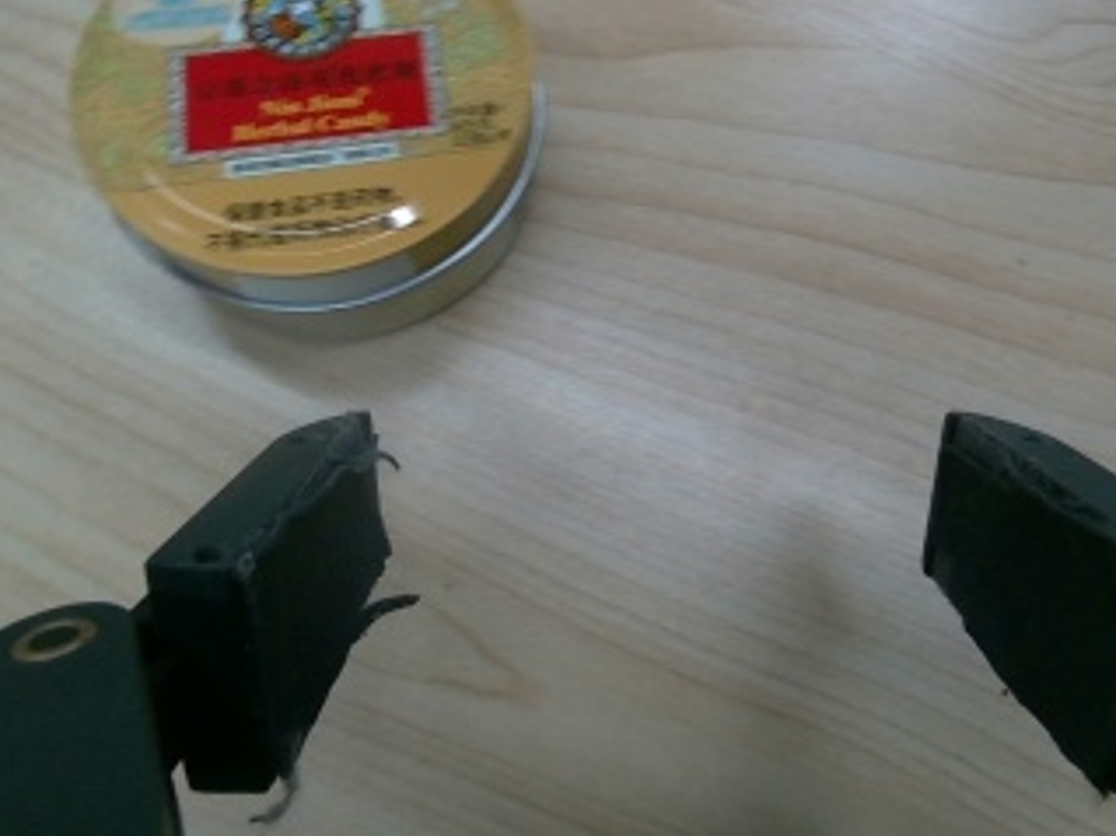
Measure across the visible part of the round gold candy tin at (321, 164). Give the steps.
Physical size ~ 6.4 cm
Edges: (89, 164), (533, 164)
Apparent size = 533 - 89 = 444 px
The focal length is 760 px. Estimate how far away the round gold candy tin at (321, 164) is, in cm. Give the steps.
Distance = focal length * physical size / apparent size = 760 * 6.4 / 444 = 11.0 cm
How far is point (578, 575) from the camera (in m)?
0.118
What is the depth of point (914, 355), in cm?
13.2
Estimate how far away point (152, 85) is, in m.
0.112
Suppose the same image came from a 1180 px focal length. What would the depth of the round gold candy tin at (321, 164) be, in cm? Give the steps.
Distance = focal length * physical size / apparent size = 1180 * 6.4 / 444 = 17.0 cm
